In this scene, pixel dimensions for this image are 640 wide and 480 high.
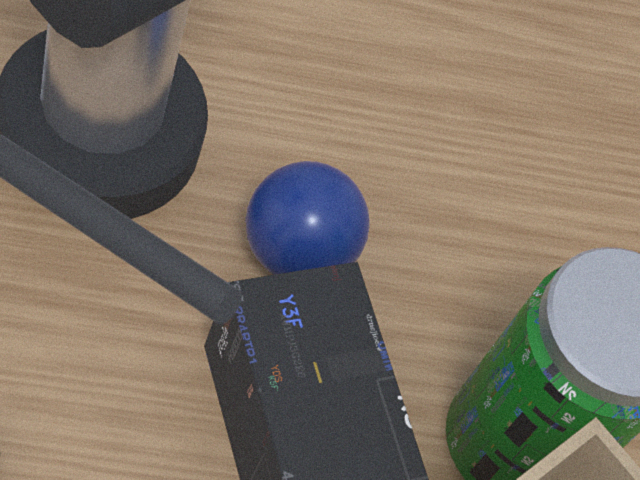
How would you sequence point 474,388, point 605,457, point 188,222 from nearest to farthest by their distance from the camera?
point 605,457
point 474,388
point 188,222

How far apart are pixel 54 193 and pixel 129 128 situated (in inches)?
15.41

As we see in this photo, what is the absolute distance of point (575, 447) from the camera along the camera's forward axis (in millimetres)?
609

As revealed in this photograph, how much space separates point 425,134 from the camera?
882 mm

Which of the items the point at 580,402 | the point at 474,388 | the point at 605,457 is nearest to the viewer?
the point at 605,457

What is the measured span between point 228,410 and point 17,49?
9.18 inches

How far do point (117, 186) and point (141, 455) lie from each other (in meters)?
0.142

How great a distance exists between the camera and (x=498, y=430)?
0.720 meters

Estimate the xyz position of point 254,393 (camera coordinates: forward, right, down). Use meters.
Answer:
(0.700, -0.031, 0.073)

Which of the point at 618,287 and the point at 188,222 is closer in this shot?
the point at 618,287

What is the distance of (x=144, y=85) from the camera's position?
0.739m

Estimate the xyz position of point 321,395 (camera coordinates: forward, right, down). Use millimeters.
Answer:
(699, 1, 74)

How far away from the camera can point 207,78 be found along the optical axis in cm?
86.7

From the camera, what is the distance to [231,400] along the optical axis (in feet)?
2.437

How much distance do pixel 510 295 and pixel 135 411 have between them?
0.744ft

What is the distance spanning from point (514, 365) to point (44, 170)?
352 mm

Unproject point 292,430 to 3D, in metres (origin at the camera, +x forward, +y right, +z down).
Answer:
(0.687, -0.013, 0.089)

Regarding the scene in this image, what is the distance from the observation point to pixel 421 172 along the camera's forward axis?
2.848 feet

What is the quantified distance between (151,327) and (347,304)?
0.118m

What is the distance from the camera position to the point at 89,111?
0.753 meters

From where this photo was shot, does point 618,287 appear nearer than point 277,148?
Yes

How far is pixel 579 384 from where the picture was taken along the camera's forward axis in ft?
2.147
